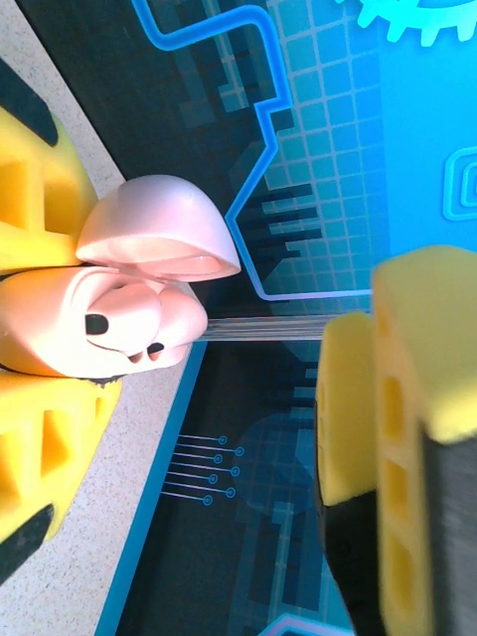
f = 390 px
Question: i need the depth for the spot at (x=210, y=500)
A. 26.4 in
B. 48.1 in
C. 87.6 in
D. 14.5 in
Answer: A

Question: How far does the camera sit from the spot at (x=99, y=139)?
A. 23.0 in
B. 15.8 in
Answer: A

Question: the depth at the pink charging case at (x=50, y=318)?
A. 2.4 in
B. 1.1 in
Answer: A

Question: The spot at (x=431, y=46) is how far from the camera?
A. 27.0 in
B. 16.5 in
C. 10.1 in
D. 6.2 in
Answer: B

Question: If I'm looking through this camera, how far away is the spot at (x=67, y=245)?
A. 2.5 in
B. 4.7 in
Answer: A

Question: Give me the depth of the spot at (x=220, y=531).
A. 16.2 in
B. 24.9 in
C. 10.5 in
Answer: B

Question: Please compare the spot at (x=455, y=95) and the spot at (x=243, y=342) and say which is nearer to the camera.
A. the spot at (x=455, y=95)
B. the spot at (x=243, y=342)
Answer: A

